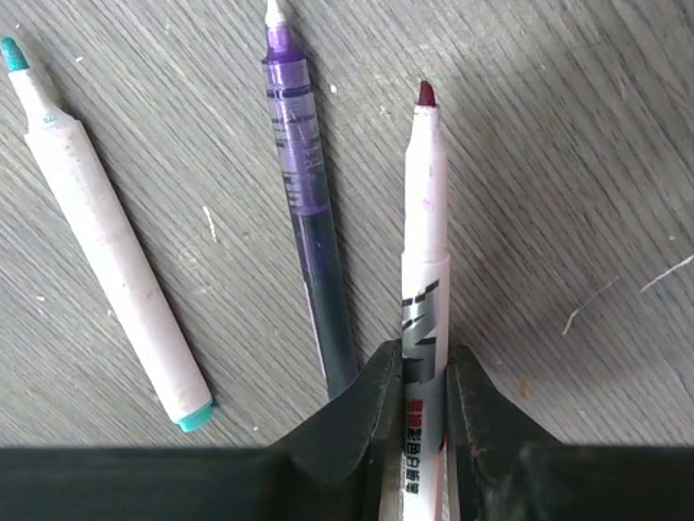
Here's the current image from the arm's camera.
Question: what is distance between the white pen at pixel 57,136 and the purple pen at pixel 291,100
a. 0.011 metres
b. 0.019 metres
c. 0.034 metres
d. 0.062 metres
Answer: d. 0.062 metres

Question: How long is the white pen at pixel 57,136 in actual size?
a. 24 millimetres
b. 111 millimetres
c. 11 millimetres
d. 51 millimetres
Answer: b. 111 millimetres

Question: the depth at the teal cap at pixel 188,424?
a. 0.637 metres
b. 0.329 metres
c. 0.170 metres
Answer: c. 0.170 metres

